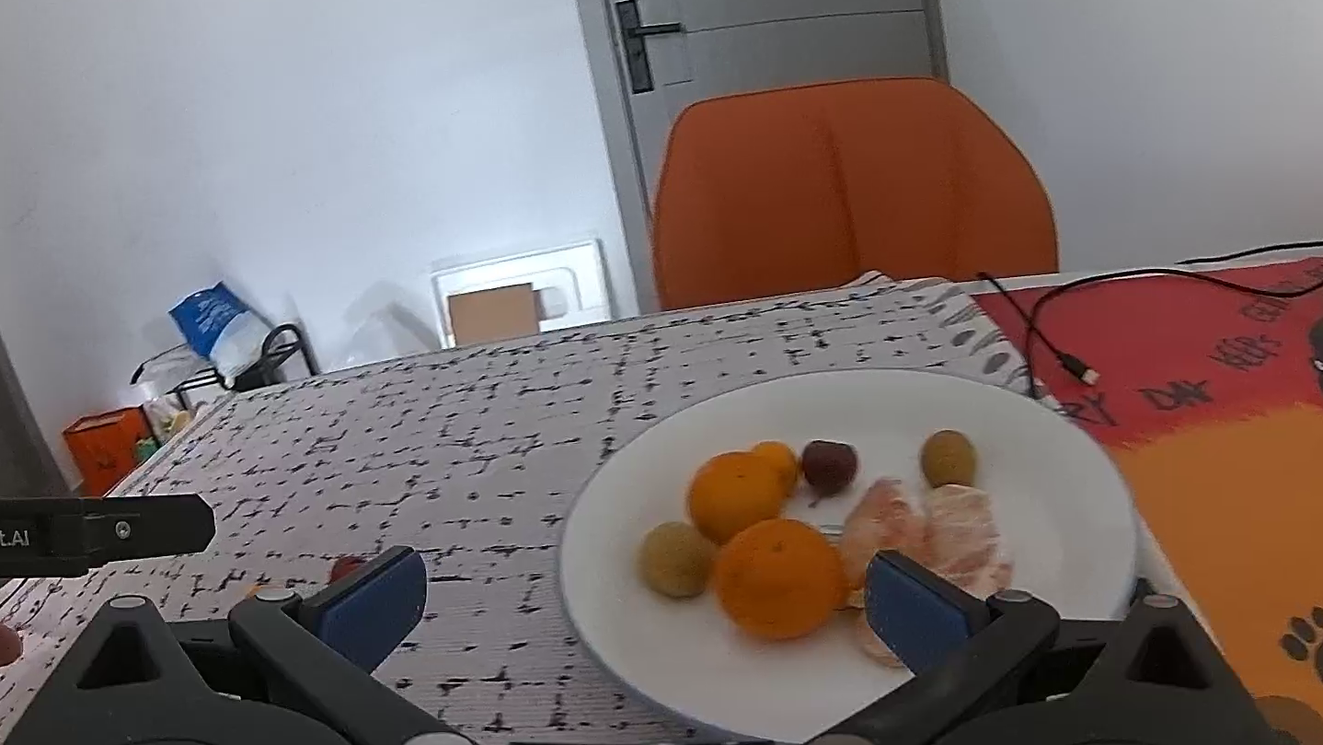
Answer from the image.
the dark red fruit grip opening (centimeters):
2.5
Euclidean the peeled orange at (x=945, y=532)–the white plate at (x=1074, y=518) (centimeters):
5.0
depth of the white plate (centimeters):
20.9
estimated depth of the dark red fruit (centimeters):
28.4
